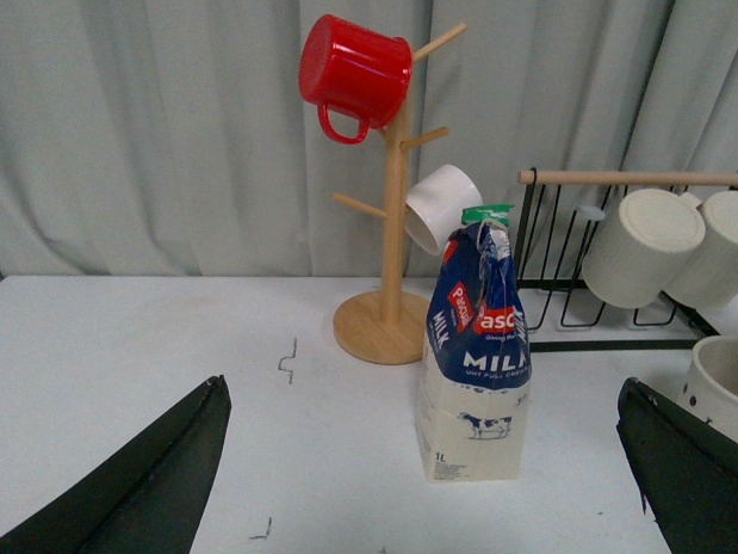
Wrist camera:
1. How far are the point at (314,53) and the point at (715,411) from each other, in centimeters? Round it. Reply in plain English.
From the point at (314,53) to the point at (715,411) it is 41 centimeters.
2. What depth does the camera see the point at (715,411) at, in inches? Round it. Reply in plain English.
The distance from the camera to the point at (715,411) is 14 inches.
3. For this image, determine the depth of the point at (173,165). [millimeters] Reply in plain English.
From where the picture was taken, the point at (173,165) is about 529 millimeters away.
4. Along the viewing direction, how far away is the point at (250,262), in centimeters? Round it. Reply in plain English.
The point at (250,262) appears at a camera distance of 62 centimeters.
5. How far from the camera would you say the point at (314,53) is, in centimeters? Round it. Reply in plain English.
The estimated depth of the point at (314,53) from the camera is 37 centimeters.
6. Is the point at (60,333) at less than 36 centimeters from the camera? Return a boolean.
False
